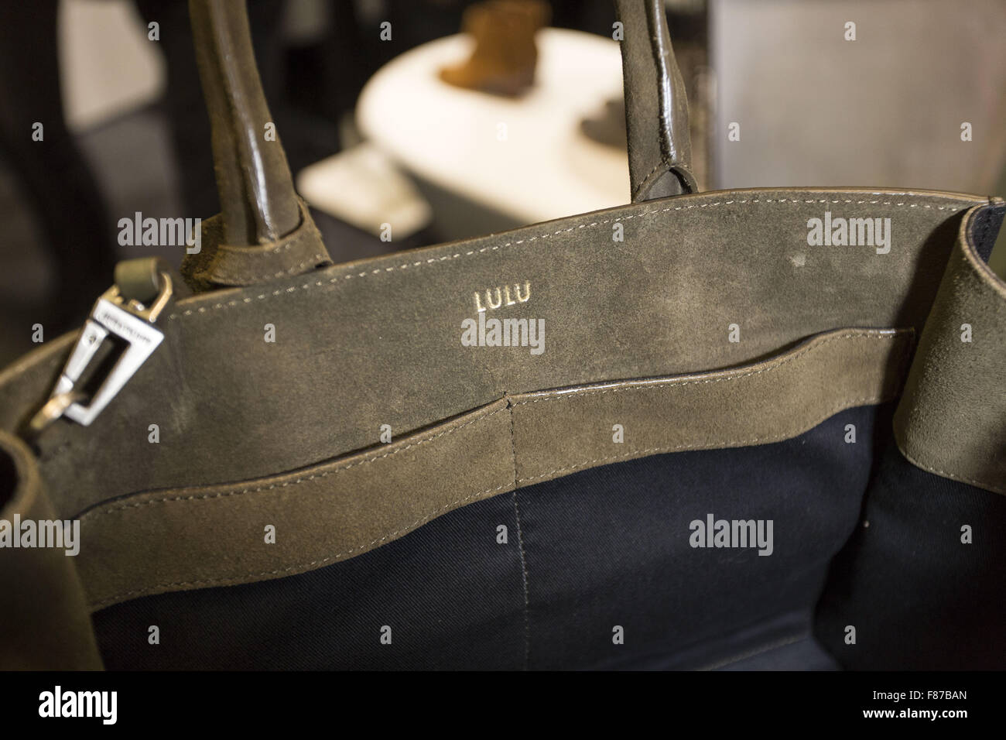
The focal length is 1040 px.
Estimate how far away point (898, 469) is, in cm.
38.8
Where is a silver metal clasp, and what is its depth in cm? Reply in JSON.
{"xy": [87, 344], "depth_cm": 30.2}
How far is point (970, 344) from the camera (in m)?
0.346
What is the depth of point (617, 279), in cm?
35.5
